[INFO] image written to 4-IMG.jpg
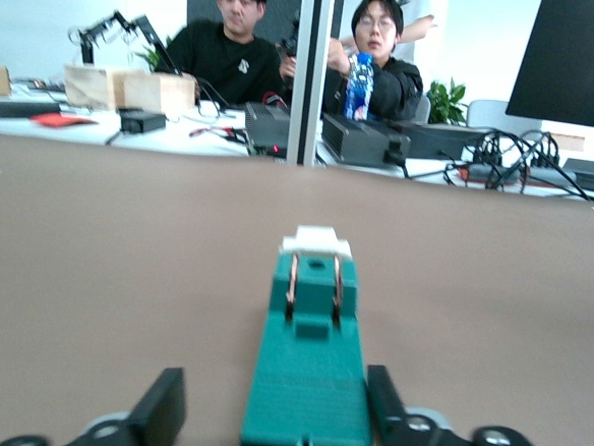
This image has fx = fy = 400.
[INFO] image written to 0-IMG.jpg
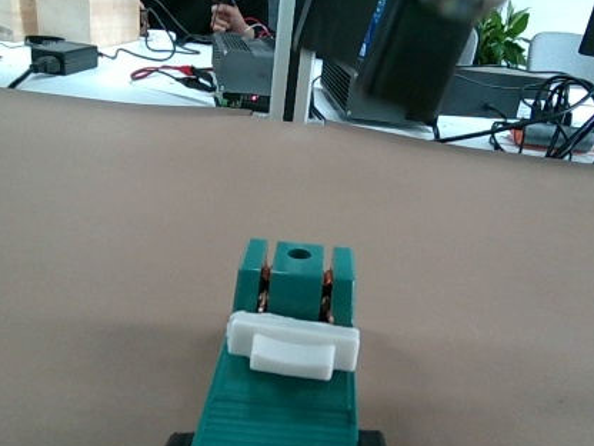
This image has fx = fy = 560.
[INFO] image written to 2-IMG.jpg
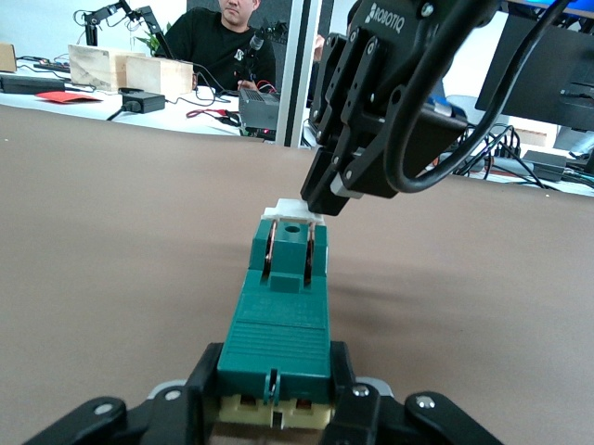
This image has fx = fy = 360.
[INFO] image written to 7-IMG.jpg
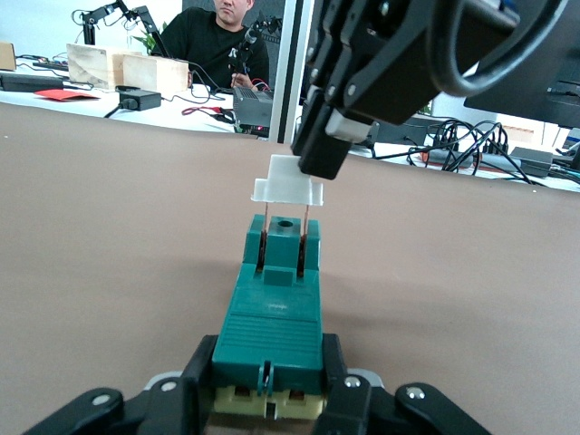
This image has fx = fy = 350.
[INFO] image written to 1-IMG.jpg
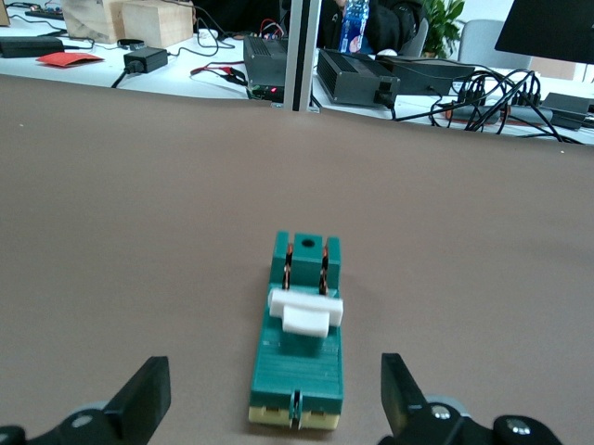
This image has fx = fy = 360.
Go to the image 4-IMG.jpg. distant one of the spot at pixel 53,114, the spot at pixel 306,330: The spot at pixel 53,114
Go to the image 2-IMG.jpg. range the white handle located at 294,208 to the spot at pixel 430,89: 12.6 centimetres
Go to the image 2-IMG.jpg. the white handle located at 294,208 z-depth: 22.9 centimetres
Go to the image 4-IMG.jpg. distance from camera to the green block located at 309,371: 14.5 centimetres
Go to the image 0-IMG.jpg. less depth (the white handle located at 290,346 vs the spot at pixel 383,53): The white handle located at 290,346
